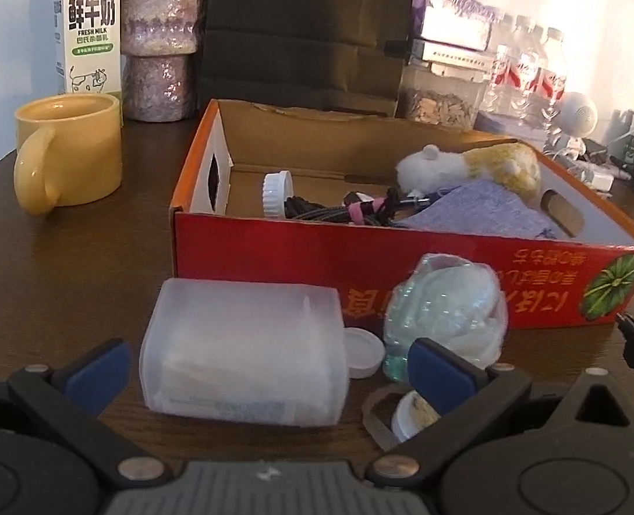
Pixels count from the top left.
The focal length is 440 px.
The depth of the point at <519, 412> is 8.7 centimetres.
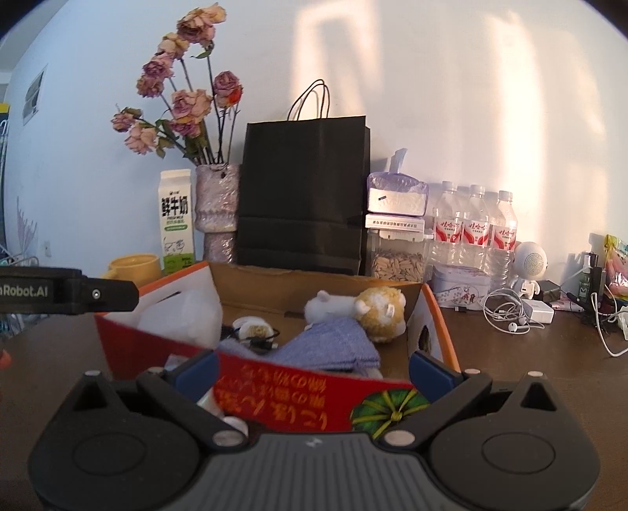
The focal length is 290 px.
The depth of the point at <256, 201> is 55.9 centimetres.
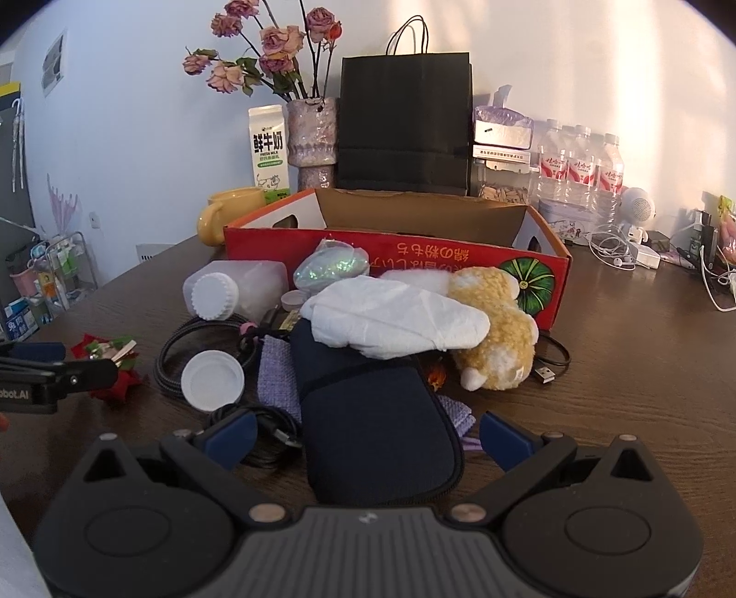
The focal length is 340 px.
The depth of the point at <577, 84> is 45.5 centimetres.
